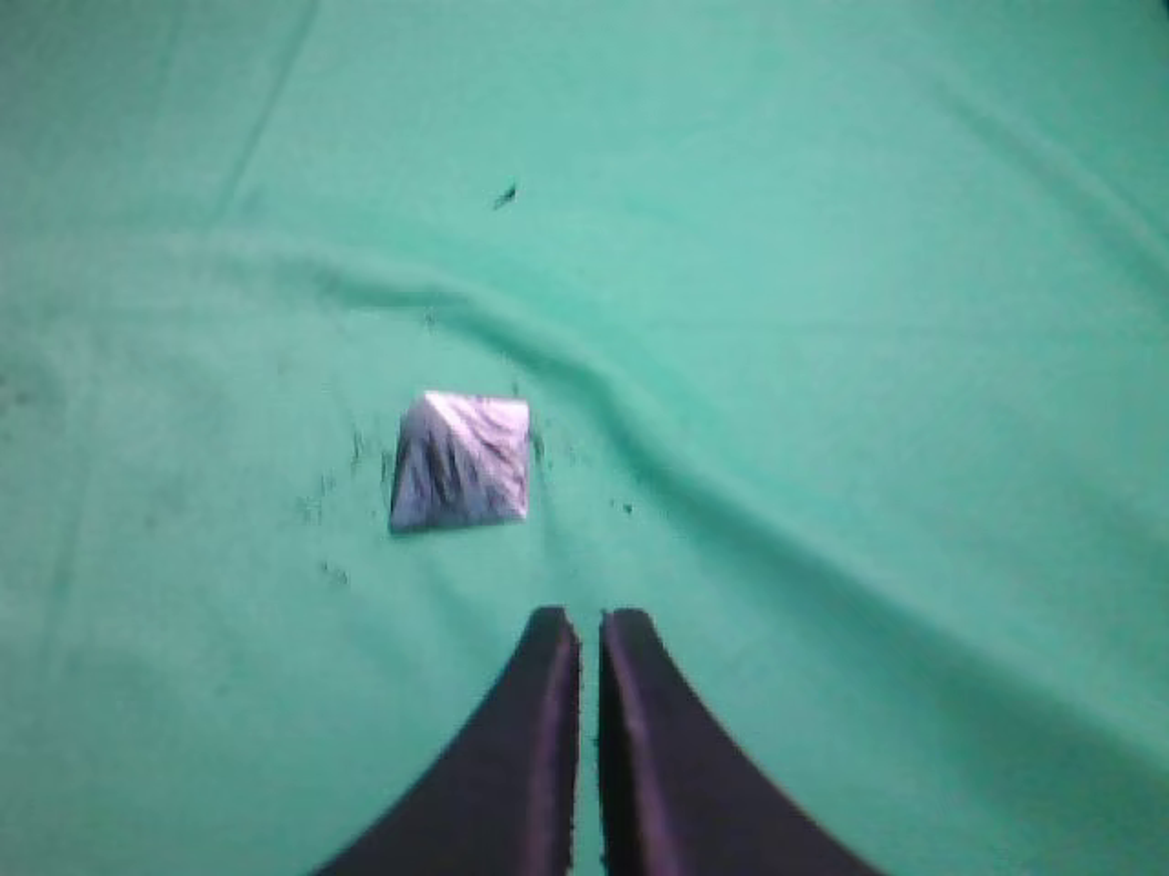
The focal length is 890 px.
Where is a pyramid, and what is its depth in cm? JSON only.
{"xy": [461, 466], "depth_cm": 37.0}
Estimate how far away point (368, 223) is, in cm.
49.8
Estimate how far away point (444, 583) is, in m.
0.371
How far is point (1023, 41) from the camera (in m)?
0.515
